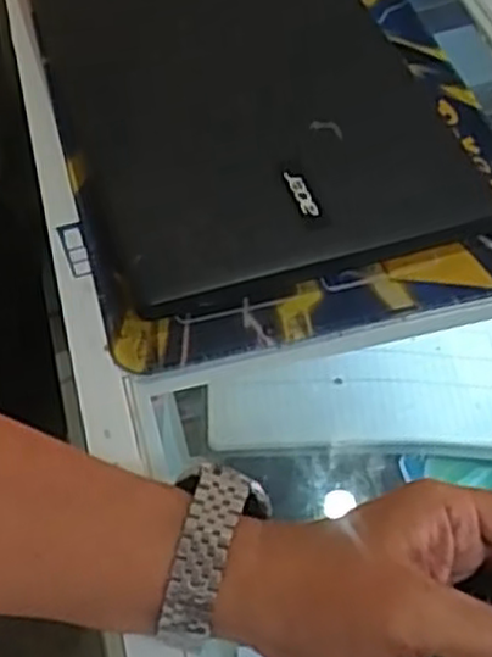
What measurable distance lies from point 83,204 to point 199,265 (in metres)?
0.10

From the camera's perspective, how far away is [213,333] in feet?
1.65

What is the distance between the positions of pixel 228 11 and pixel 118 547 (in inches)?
16.18

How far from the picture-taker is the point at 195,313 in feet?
1.62

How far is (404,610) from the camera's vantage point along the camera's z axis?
346mm

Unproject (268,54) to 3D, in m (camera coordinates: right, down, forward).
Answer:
(0.017, -0.203, 0.615)

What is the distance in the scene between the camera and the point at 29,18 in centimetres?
62.9

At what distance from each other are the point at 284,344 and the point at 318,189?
0.327ft

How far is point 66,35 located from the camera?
0.61 m

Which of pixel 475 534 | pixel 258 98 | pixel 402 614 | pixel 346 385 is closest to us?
pixel 402 614

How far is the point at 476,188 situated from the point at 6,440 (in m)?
0.33

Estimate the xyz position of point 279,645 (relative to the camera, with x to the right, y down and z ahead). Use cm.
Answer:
(1.3, 12.5, 37.7)

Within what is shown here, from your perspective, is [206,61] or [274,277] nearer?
[274,277]

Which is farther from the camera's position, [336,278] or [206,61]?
[206,61]

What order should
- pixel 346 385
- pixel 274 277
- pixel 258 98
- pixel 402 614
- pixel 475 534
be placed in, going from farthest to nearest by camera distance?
pixel 346 385 → pixel 258 98 → pixel 274 277 → pixel 475 534 → pixel 402 614

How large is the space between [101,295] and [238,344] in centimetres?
8.4

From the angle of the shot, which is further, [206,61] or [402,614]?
[206,61]

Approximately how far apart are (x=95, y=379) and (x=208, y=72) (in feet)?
0.82

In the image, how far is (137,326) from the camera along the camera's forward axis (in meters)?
0.49

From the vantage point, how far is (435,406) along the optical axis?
2.272 ft

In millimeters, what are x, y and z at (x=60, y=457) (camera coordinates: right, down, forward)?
(-84, 56, 401)

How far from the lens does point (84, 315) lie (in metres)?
0.50

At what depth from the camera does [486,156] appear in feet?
1.94
